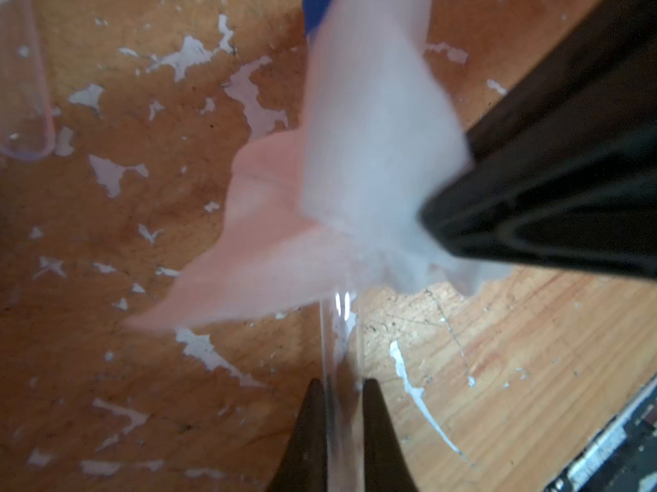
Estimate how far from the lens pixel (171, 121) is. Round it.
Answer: 10 centimetres.
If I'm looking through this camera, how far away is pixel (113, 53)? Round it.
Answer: 9 centimetres.
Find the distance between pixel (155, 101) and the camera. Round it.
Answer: 10 centimetres.
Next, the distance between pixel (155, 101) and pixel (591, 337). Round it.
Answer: 20 centimetres.
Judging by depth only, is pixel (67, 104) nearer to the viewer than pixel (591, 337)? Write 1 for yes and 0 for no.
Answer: 1
